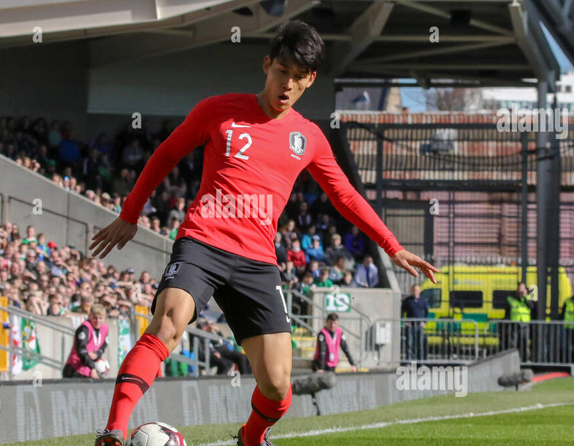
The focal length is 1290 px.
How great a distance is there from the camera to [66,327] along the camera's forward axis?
1892 cm

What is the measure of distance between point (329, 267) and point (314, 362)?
29.3 feet

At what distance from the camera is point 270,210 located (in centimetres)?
674

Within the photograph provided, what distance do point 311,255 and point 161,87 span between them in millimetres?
9518

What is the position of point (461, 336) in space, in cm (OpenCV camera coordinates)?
(400, 260, 2959)

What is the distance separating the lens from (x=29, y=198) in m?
28.2

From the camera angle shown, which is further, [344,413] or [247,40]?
[247,40]

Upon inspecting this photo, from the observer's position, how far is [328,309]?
96.5ft

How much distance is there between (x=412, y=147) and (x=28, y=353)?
84.9 ft

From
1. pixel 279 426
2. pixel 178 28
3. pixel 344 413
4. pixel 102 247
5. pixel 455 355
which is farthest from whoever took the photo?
pixel 178 28

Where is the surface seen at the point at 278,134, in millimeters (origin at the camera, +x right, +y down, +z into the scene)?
(-48, -467, 6822)

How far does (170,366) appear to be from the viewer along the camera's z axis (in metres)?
21.2

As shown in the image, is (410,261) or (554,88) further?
(554,88)

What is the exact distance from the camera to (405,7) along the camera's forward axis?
35.2m

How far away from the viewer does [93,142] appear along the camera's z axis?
34.1 metres

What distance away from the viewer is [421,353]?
28.8m

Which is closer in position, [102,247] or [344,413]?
[102,247]

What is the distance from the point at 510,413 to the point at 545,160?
23343 mm

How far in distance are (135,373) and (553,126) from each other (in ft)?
110

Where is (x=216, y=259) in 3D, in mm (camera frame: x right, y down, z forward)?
(-358, 187, 6536)

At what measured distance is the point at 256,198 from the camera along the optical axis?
6.67 m

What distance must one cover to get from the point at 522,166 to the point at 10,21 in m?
17.9

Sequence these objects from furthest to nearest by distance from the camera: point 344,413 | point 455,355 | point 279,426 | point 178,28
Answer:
point 178,28, point 455,355, point 344,413, point 279,426
